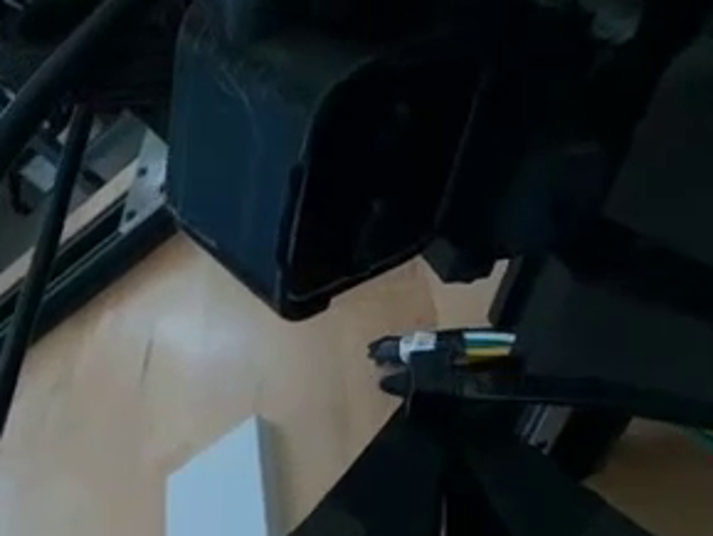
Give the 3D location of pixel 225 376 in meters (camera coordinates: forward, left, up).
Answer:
(0.369, 0.060, -0.050)

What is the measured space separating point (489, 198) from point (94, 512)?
0.30 meters

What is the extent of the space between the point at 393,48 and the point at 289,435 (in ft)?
0.72

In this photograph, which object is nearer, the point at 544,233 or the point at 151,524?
the point at 544,233

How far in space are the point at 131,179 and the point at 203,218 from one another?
1.646ft

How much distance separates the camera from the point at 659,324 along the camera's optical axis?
0.417 ft

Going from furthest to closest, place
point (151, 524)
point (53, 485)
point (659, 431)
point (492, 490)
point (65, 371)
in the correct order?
point (65, 371) → point (53, 485) → point (151, 524) → point (659, 431) → point (492, 490)

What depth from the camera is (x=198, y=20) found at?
11.7 cm

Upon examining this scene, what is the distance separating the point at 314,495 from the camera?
0.28 m

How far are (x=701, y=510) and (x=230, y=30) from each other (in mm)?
156

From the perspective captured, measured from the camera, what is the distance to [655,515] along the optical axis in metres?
0.20

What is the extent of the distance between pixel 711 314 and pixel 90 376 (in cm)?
40.5

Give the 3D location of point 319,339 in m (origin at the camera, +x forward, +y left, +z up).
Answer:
(0.338, 0.015, -0.030)

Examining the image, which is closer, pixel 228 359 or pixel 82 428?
pixel 228 359

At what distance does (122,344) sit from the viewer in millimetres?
465

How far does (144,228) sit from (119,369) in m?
0.10

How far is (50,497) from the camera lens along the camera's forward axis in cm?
40.5

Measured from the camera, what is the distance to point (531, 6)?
0.13 m

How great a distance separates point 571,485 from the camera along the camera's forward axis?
7.7 cm

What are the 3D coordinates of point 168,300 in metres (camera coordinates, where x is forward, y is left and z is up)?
(0.460, 0.107, -0.019)

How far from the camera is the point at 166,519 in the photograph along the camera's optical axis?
329 millimetres

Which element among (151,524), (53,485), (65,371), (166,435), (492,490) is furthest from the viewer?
(65,371)

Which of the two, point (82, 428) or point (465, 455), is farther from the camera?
point (82, 428)
